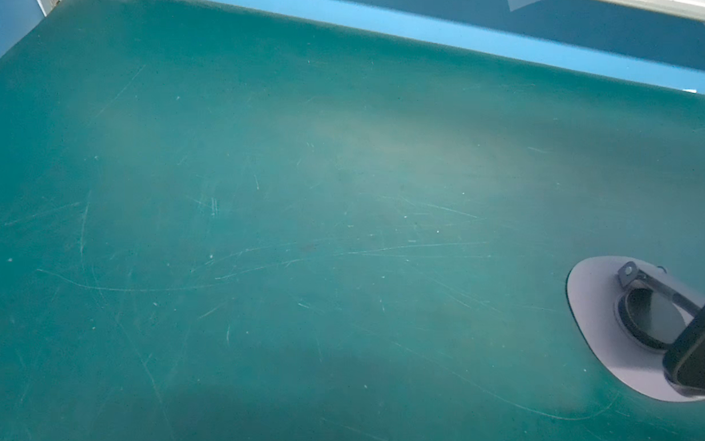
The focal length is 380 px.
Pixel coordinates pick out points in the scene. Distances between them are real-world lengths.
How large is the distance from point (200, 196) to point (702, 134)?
0.423 metres

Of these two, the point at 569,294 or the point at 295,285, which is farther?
the point at 569,294

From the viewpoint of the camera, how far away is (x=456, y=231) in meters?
0.231

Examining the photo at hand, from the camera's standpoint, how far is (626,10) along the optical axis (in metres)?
0.360

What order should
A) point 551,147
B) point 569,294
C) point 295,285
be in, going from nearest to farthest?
point 295,285 < point 569,294 < point 551,147

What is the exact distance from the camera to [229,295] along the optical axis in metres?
0.180

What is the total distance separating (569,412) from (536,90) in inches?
10.86

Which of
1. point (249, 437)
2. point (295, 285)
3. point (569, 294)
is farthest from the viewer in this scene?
point (569, 294)

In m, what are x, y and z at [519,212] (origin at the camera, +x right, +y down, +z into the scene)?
(0.108, -0.003, 0.252)

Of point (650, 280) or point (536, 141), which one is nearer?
point (650, 280)

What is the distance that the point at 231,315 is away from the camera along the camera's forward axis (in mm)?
174

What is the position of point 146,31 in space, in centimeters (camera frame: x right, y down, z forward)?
(-16.4, -13.7, 31.9)

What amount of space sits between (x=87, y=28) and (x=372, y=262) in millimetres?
288

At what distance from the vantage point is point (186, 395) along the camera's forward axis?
148 millimetres

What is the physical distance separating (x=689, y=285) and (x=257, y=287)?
10.12 inches

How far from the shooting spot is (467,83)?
348 millimetres

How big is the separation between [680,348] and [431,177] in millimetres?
153

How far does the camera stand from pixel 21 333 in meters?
0.153

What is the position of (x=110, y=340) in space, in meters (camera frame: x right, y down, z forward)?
(-0.104, 0.048, 0.157)

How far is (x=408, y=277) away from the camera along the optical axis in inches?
8.02

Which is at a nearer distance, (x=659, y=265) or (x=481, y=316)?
(x=481, y=316)

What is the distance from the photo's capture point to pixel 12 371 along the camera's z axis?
144 mm

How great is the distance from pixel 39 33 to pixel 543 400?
15.71 inches
